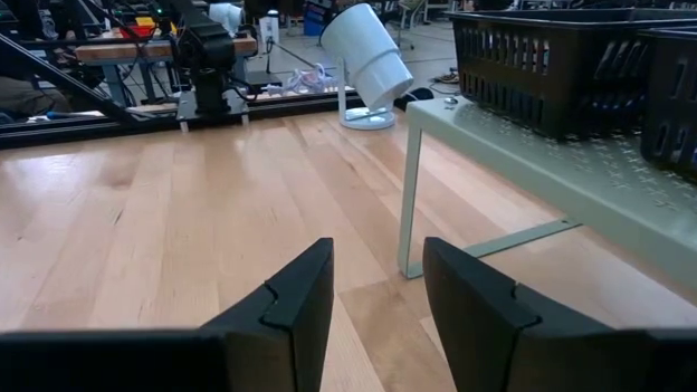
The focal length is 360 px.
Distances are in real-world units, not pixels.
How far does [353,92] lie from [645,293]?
23.58 inches

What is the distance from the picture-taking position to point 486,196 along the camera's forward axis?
43.4cm

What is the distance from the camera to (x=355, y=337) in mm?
261

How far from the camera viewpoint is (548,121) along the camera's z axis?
6.85 inches

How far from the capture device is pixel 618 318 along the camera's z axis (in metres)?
0.273

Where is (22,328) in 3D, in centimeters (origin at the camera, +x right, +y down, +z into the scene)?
(-24.2, 9.9, 26.9)

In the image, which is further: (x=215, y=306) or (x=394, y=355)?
(x=215, y=306)

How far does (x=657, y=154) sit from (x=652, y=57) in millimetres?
39

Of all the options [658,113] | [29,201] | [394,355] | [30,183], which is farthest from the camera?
[30,183]

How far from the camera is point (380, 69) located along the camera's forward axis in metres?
0.577

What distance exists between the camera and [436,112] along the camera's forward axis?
22.4cm

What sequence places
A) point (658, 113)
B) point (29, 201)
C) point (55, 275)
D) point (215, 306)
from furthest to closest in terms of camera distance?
point (29, 201) → point (55, 275) → point (215, 306) → point (658, 113)

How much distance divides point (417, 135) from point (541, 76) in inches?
3.41

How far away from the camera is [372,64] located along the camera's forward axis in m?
0.577

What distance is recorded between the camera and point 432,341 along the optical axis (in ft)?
0.847

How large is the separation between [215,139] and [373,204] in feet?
1.075

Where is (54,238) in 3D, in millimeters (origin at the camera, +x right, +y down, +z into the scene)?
(-300, 43, 368)

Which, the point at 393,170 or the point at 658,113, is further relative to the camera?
the point at 393,170

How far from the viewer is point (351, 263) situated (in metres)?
0.332

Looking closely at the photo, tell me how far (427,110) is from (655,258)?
0.144 m

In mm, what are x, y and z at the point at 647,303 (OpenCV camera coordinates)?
(237, 85, 285)

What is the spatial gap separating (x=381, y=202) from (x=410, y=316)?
0.554 ft

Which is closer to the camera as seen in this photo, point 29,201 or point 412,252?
point 412,252
